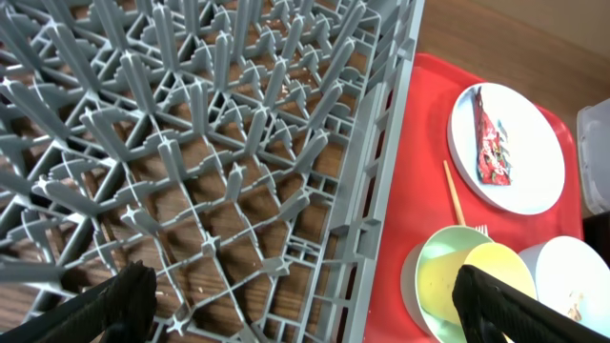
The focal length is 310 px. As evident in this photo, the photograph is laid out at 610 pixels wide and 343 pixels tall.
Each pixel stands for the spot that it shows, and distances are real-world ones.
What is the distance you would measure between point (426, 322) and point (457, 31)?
42.9 cm

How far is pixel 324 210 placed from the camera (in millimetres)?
326

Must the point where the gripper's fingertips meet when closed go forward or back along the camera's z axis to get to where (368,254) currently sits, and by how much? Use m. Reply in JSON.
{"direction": "forward", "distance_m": 0.133}

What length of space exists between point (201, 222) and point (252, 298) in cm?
8.4

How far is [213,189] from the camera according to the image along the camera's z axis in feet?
0.99

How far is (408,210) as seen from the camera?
354 mm

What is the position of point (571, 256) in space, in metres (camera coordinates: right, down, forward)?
(0.312, 0.099, 0.359)

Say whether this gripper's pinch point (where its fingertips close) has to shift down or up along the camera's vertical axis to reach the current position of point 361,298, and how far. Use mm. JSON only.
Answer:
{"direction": "down", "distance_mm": 51}

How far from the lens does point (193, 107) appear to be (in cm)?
25.3

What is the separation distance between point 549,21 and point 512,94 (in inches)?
10.14

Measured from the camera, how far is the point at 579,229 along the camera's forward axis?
15.80 inches

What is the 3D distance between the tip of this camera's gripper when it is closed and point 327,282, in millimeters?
215

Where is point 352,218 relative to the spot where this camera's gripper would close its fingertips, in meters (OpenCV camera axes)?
(0.041, 0.006, 0.170)

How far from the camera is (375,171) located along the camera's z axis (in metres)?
0.27

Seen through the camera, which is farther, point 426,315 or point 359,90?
point 359,90

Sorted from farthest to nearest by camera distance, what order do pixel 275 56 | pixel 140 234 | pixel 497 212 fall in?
pixel 497 212, pixel 275 56, pixel 140 234

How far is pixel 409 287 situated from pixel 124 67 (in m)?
0.31

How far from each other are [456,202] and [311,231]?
0.19m

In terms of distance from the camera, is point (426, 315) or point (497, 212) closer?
point (426, 315)

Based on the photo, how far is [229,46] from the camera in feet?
0.85

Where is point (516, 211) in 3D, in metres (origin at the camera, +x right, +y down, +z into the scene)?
(0.264, 0.048, 0.385)

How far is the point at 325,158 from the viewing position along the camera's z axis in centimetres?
34.4

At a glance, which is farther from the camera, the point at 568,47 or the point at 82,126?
the point at 568,47

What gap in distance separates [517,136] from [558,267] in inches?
6.98

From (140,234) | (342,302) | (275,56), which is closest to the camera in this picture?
(342,302)

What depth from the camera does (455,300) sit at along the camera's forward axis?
96 millimetres

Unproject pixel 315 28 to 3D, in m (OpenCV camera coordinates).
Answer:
(0.012, -0.172, 0.367)
